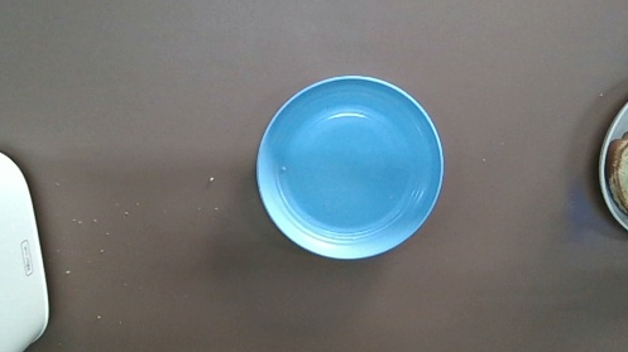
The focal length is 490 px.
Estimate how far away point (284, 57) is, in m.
0.51
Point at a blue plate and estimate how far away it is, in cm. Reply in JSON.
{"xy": [350, 163], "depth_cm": 53.4}
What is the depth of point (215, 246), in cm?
55.7
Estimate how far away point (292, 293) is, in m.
0.57
